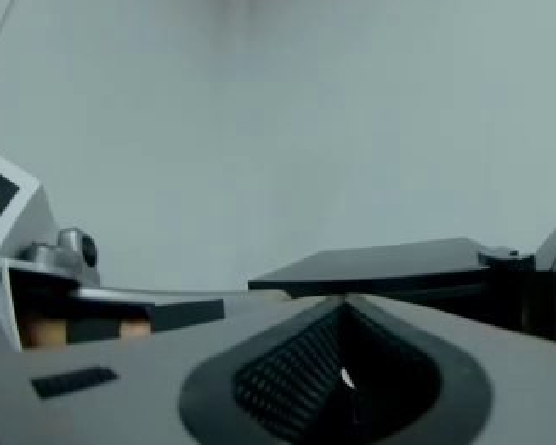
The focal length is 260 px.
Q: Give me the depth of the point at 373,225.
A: About 86 cm.
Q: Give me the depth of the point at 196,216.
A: About 109 cm.
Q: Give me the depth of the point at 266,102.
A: About 105 cm.
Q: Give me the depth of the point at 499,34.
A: About 51 cm.
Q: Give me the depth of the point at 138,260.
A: About 91 cm.
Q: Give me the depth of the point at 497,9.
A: About 49 cm.
